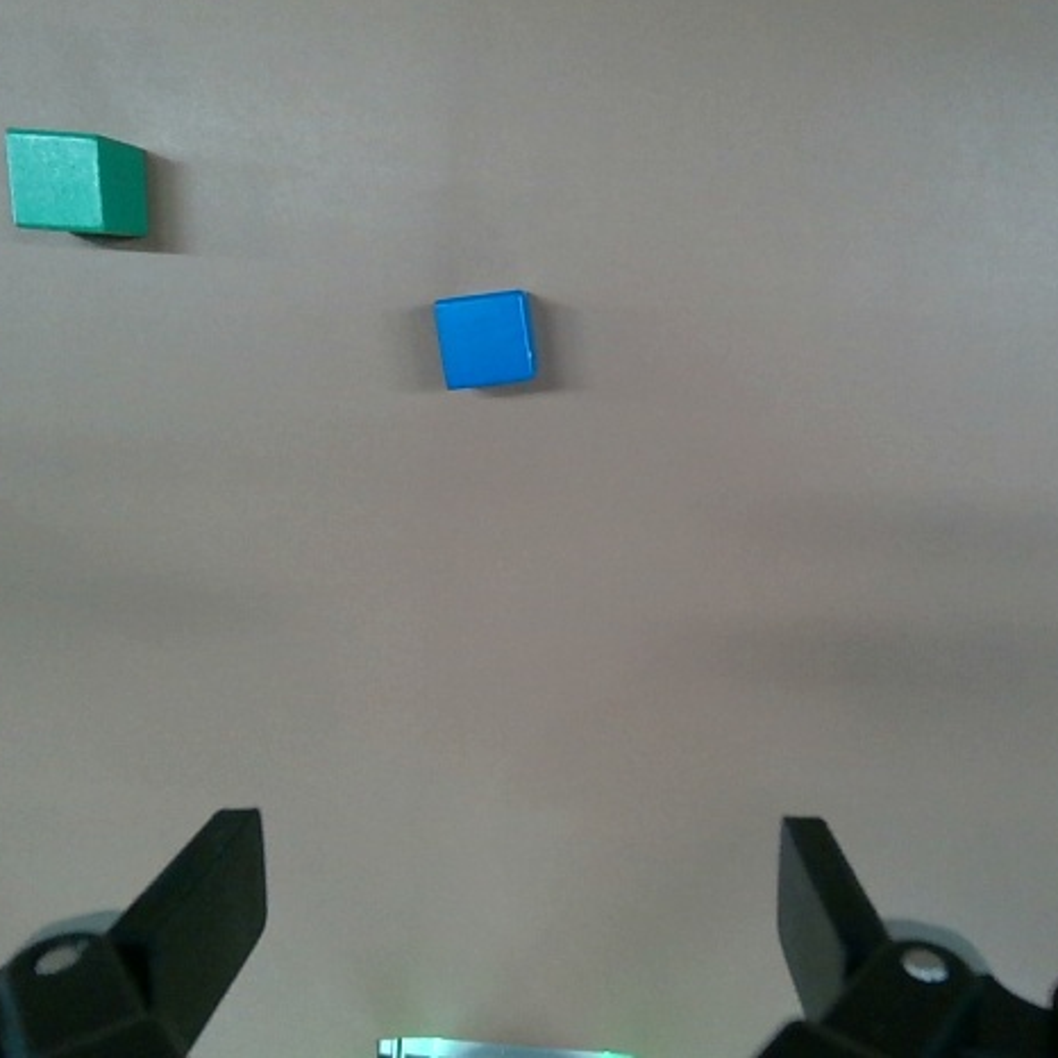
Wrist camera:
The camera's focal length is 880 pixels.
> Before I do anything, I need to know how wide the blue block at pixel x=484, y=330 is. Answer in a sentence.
Width-wise, the blue block at pixel x=484, y=330 comes in at 50 millimeters.
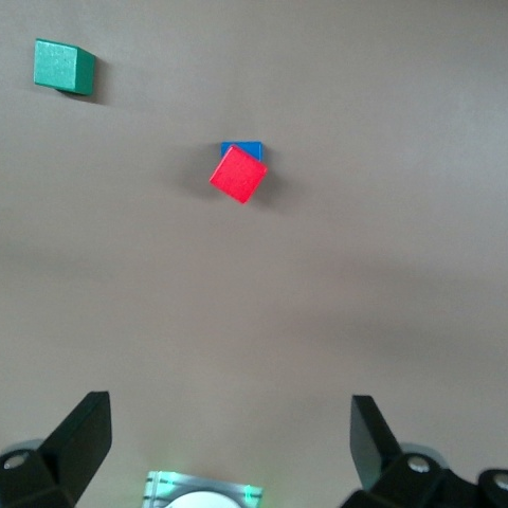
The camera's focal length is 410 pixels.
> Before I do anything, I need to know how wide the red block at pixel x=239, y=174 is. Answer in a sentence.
Width-wise, the red block at pixel x=239, y=174 comes in at 48 millimeters.
